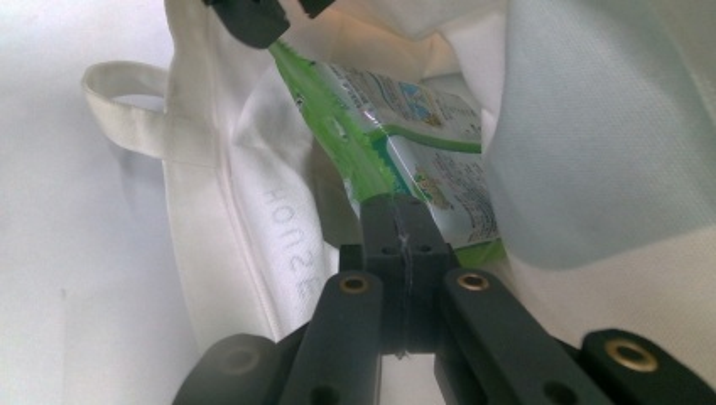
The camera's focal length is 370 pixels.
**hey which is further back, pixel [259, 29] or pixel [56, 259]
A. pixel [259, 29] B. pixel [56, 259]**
B.

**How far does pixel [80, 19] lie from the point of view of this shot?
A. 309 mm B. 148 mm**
A.

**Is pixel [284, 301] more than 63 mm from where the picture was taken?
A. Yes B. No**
A.

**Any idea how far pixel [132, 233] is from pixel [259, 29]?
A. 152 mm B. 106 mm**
A.

